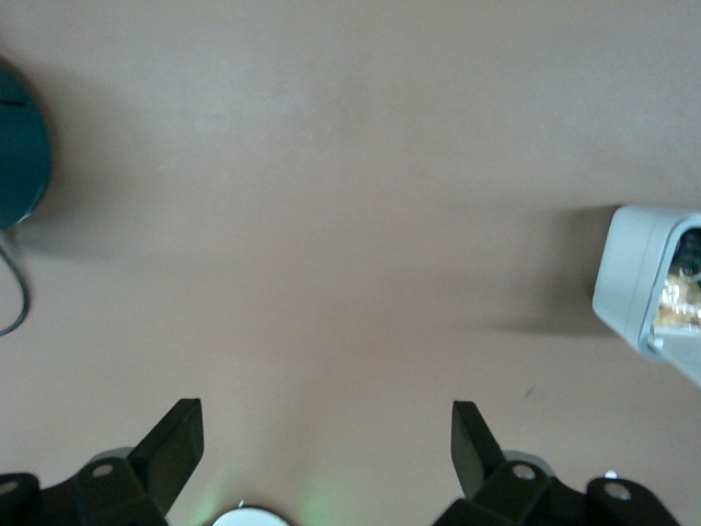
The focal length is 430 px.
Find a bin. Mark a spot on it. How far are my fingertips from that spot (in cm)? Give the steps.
Where the fingertips would meet: pixel (327, 428), depth ≈ 16.4 cm
Bin: pixel (642, 279), depth ≈ 42.5 cm
Ahead = object depth - fingertip depth = 42.5 - 16.4 = 26.1 cm
Right of the fingertips ≈ 30.2 cm
Down from the fingertips ≈ -5.0 cm
Total distance = sqrt(ahead^2 + right^2 + down^2) = sqrt(26.1^2 + 30.2^2 + (-5.0)^2) = 40.2 cm
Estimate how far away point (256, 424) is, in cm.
62.6
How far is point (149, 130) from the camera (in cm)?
52.1
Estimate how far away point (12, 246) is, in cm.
57.6
